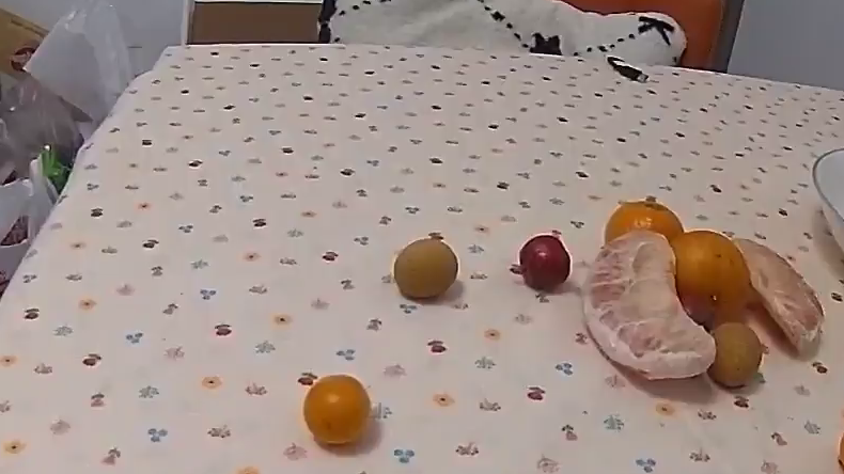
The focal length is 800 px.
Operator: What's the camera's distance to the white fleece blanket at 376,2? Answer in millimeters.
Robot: About 965 mm.
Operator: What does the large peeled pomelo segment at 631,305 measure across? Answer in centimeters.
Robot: That'd be about 4.1 cm.
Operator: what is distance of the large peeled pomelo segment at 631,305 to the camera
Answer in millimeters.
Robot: Approximately 334 mm.
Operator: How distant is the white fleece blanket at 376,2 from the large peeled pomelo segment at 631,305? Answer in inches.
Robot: Estimated: 30.3 in.
